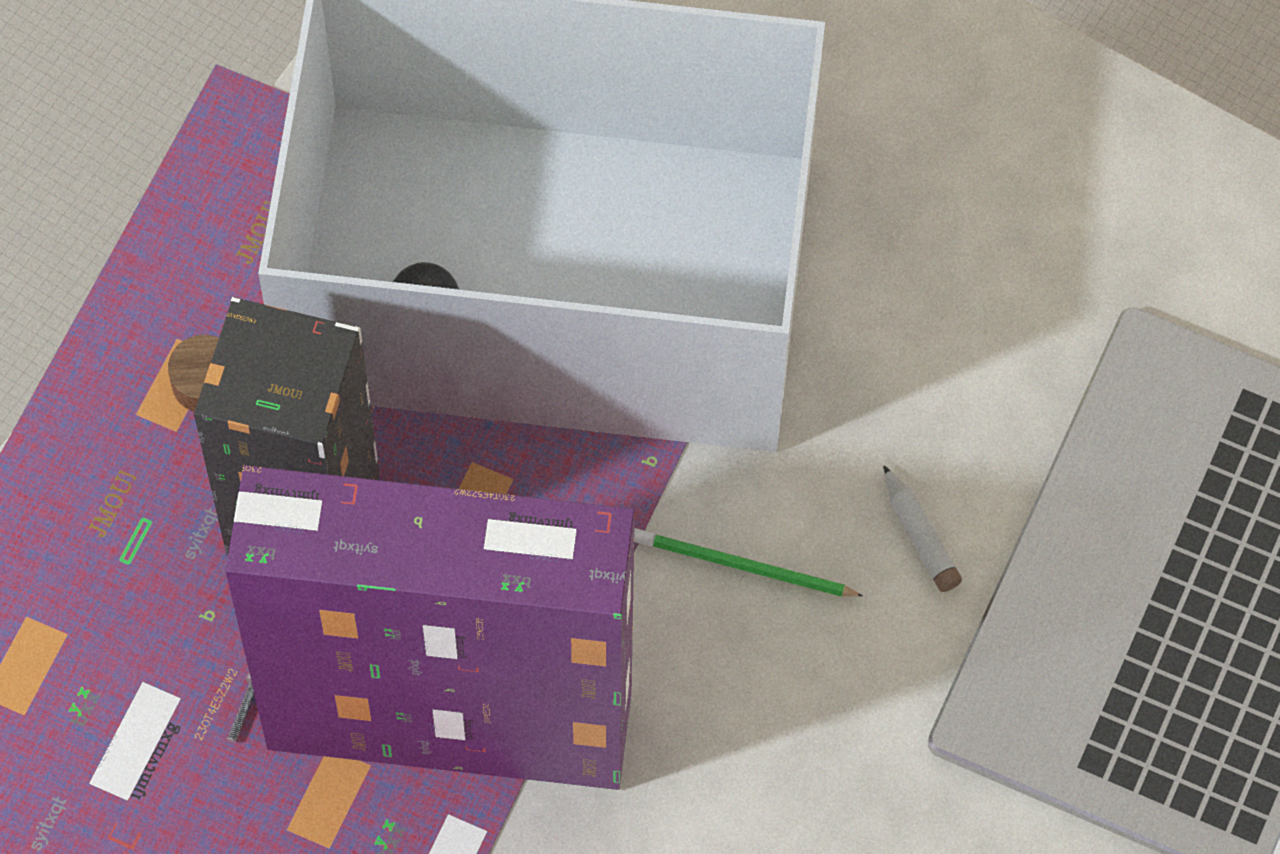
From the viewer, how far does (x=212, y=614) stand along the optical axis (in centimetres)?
240.6

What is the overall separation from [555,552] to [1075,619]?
1.357 ft

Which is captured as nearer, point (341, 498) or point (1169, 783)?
point (341, 498)

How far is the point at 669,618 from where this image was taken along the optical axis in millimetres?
2410

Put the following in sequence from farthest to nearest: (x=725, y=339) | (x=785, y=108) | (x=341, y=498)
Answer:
1. (x=785, y=108)
2. (x=725, y=339)
3. (x=341, y=498)

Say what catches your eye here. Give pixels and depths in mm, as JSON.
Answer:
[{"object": "marker", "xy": [922, 533], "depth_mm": 2416}, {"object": "box", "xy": [283, 401], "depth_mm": 2231}]

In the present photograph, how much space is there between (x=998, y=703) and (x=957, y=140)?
0.373 meters

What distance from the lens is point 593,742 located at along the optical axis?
90.25 inches

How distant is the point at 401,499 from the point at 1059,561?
47.0cm

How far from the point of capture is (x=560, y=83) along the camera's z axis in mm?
2473

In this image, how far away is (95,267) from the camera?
11.295ft

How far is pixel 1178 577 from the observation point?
2.409 metres

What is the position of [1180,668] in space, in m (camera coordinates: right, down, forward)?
(0.315, 0.141, 2.386)

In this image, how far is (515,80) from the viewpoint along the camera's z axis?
97.50 inches

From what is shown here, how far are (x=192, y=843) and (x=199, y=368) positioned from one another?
11.39 inches

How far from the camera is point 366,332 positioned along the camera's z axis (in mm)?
2362

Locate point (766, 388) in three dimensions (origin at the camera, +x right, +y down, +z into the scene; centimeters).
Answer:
(7.3, -2.2, 236.7)

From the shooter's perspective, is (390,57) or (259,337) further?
(390,57)
